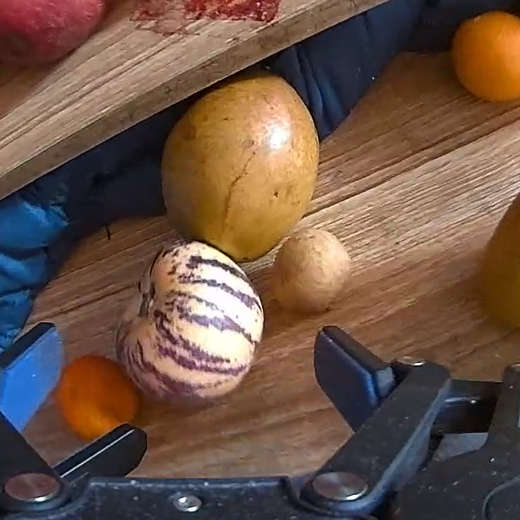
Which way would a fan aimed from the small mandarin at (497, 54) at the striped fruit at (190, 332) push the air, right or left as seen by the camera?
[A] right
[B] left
[B] left
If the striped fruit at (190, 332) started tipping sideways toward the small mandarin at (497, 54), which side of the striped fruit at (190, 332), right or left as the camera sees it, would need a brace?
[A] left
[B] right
[B] right
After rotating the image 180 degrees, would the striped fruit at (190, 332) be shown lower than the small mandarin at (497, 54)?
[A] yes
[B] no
[B] no
